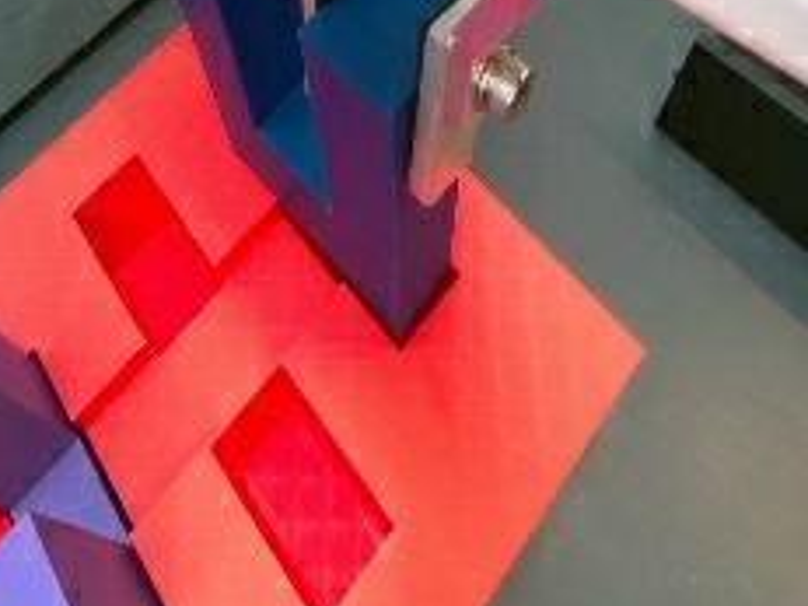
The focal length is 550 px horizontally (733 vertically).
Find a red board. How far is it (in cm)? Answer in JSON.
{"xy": [442, 453], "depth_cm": 19.0}
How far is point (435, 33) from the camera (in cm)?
10.8
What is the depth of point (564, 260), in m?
0.272
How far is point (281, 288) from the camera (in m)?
0.229
